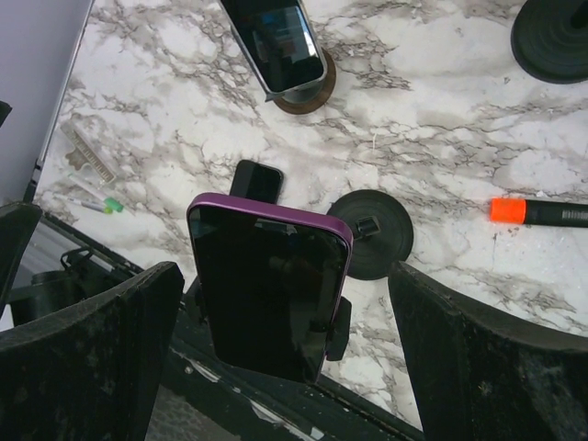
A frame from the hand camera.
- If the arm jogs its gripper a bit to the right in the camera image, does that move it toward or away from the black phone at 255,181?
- away from
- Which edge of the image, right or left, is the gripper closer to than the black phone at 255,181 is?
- right
